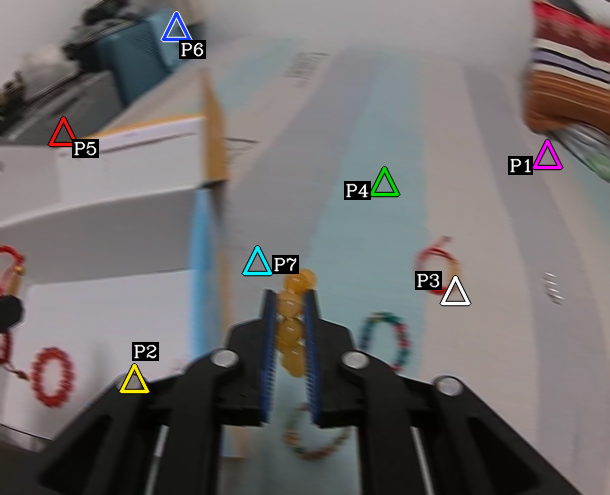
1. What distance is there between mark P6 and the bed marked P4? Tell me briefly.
106.7 centimetres or so.
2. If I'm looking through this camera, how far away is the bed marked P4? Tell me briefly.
48.3 centimetres.
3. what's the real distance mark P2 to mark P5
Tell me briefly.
Around 93.6 centimetres, point to point.
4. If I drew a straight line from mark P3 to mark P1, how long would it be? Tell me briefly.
Somewhere around 57.8 centimetres.
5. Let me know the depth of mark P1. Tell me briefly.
Its depth is about 57.1 centimetres.
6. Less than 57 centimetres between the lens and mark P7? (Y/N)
Y.
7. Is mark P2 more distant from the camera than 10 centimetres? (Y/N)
N.
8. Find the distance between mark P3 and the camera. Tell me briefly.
33.1 centimetres.
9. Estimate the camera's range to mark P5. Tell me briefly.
Mark P5 sits about 62.7 centimetres away.
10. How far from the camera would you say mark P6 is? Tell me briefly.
88.9 centimetres or so.
